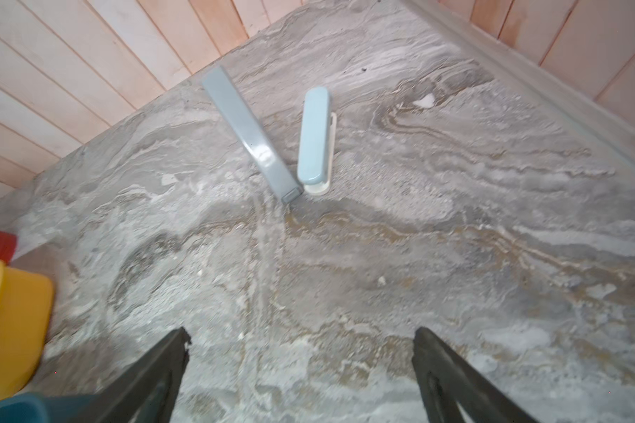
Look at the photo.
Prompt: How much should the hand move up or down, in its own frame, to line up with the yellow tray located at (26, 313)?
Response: down by 15.6 centimetres

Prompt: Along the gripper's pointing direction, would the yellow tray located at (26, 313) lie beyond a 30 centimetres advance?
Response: no

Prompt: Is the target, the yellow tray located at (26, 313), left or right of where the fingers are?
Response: left

